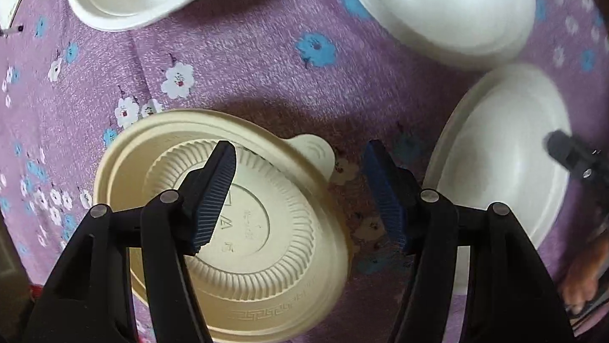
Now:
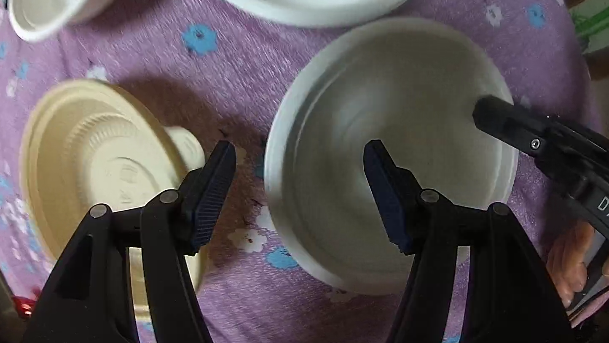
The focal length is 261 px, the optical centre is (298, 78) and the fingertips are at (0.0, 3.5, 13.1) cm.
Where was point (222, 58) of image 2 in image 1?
[342, 73]
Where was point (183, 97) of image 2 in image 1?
[296, 110]
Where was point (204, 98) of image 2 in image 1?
[321, 113]
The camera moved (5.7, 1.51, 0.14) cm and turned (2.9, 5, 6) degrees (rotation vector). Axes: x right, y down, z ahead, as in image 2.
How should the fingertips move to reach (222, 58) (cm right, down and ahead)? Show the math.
In image 1: (342, 73)
Lens distortion: small
With the camera's turn undone = (342, 73) rotated by (-2.9, -5, -6) degrees = (319, 83)
Disparity in x = 319 − 222 = 97 px
Pixels from centre = 319 − 298 = 21 px
Depth = (focal length × move right − pixels from centre × move ahead) / disparity = (261 × 5.7 − 21 × 0.14) / 97 = (1487.7 − 2.94) / 97 = 1484.76 / 97 = 15.3 cm
Right of the camera ≈ -4.7 cm
Down from the camera ≈ -1.2 cm
From the fingertips = (right, down, depth) − fingertips = (-4.7, -1.2, 15.3) − (0.0, 3.5, 13.1) = (-4.7, -4.7, 2.2) cm
Between the fingers? no
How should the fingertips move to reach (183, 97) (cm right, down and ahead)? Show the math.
In image 1: (296, 110)
Lens distortion: too large to triangulate
Depth by eye ≈ 14.4 cm
Right of the camera ≈ -6.8 cm
Down from the camera ≈ 1.2 cm
From the fingertips = (right, down, depth) − fingertips = (-6.8, 1.2, 14.4) − (0.0, 3.5, 13.1) = (-6.8, -2.3, 1.3) cm
Between the fingers? no
